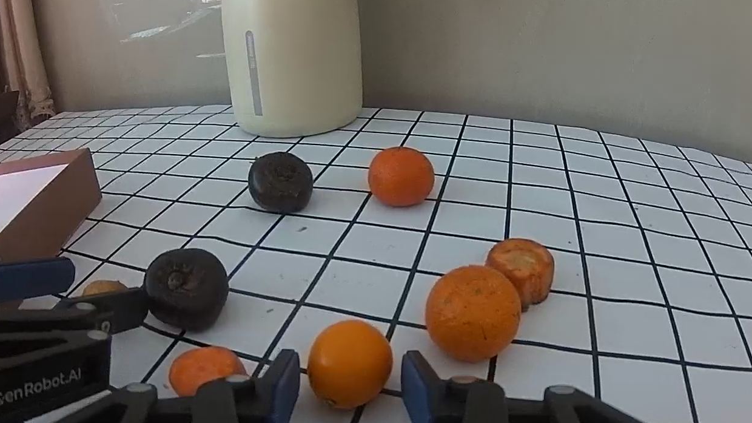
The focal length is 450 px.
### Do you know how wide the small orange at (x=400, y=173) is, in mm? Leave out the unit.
42

